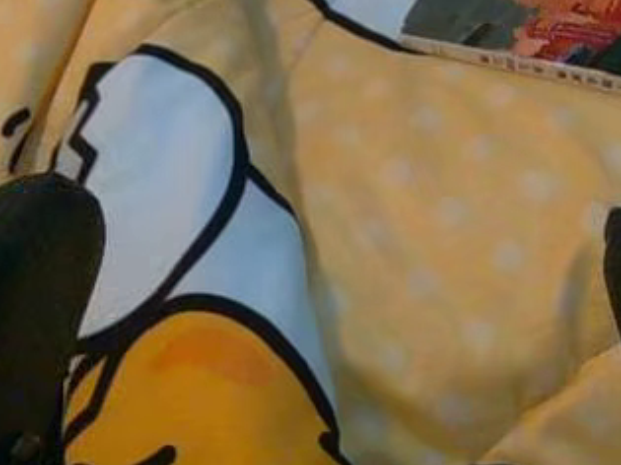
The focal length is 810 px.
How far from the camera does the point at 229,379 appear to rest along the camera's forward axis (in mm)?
246

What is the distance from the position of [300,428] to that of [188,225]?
0.251 feet

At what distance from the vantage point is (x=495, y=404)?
0.870ft

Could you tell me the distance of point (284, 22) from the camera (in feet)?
1.184

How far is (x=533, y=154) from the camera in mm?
285

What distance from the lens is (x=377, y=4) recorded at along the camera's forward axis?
0.352m

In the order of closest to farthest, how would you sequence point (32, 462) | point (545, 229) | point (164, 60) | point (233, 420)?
point (32, 462)
point (233, 420)
point (545, 229)
point (164, 60)

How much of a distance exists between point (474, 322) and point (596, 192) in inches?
2.36

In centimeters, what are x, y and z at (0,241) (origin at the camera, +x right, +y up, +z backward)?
(-3.0, -0.1, -7.7)

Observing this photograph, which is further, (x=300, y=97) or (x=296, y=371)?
(x=300, y=97)

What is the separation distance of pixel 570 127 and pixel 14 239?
24.4cm

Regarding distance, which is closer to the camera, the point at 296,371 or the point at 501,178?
the point at 296,371

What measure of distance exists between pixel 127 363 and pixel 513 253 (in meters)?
0.131

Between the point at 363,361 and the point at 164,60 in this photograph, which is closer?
the point at 363,361

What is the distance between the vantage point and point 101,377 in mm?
269

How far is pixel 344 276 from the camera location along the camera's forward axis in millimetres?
280

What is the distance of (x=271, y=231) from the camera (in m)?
0.273

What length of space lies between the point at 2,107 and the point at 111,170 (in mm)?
64

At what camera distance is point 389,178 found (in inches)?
11.68

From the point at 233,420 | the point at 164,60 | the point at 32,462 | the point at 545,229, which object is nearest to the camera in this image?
the point at 32,462

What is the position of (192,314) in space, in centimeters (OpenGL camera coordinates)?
(-3.8, -2.6, -25.8)

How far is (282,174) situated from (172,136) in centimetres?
4.3

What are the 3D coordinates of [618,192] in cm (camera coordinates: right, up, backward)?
(10.1, 1.3, -26.9)
